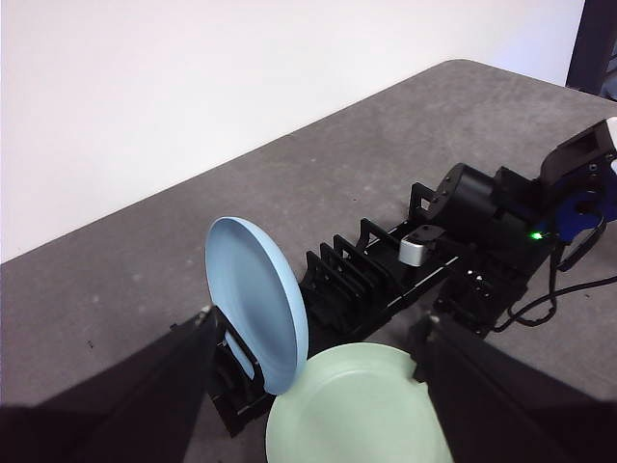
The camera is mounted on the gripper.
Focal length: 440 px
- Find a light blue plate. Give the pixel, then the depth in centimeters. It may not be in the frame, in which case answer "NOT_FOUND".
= (255, 299), 51 cm
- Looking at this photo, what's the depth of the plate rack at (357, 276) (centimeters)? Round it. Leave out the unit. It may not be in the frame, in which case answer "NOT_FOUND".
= 54
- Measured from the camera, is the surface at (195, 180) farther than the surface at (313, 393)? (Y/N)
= Y
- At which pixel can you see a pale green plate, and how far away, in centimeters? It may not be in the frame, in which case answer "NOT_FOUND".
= (357, 415), 48 cm
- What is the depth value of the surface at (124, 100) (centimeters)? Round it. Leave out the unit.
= 74
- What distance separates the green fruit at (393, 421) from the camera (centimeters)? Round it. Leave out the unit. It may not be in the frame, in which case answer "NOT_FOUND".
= NOT_FOUND
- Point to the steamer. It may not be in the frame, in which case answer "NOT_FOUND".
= NOT_FOUND
